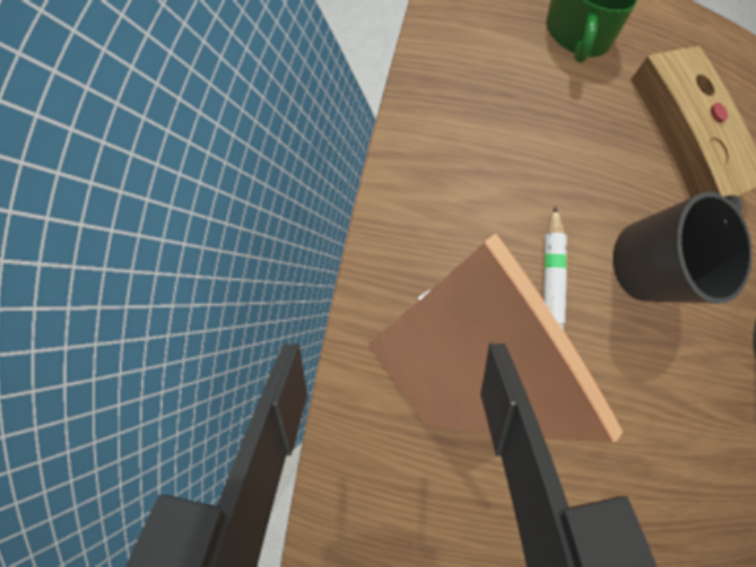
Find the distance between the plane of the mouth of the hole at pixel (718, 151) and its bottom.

0.004 m

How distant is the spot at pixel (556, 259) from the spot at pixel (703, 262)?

0.125 m

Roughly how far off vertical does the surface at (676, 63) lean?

90 deg

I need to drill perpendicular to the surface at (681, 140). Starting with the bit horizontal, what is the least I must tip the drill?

0 deg

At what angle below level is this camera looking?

78 deg

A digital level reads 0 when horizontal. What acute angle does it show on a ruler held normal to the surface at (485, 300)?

29 deg

